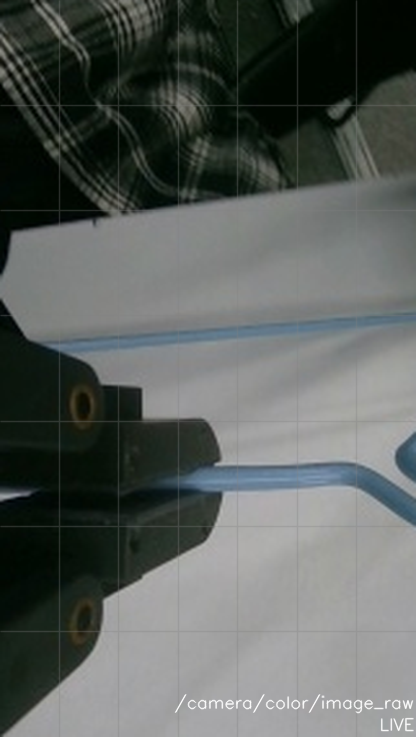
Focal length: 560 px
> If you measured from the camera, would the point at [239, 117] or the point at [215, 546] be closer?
The point at [215, 546]
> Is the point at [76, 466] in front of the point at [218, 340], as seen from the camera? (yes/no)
Yes
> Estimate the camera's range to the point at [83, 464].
Around 79mm
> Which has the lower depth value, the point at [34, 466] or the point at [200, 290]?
The point at [34, 466]
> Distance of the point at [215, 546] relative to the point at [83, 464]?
Around 173mm
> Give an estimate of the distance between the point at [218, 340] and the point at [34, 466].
Around 191mm
